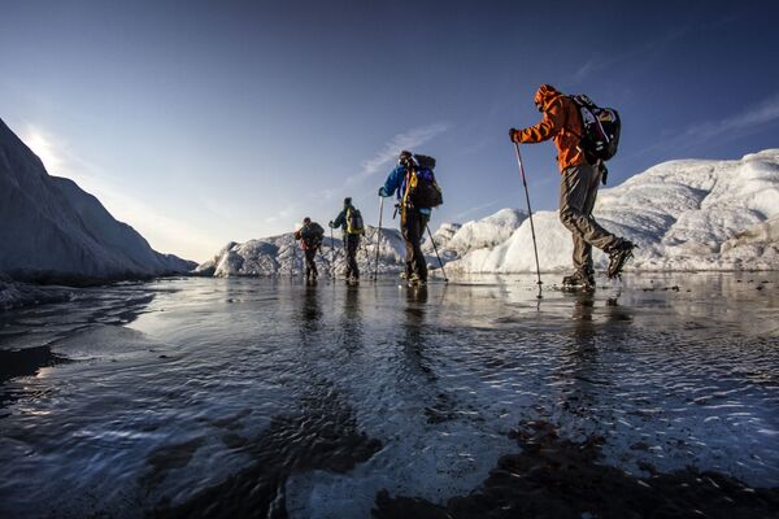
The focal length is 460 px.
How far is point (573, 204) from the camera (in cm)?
399.2
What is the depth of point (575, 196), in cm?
399.2
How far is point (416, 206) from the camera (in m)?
5.277
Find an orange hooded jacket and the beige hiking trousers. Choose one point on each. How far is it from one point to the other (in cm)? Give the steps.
Orange hooded jacket: pixel (556, 126), depth ≈ 387.9 cm
Beige hiking trousers: pixel (582, 214), depth ≈ 394.2 cm
Gap across the image ≈ 77.6 cm
Depth gap = 394.2 − 387.9 = 6.3 cm
Total distance = √(gap across the image² + depth gap²) = √(77.6² + 6.3²) = 77.9 cm
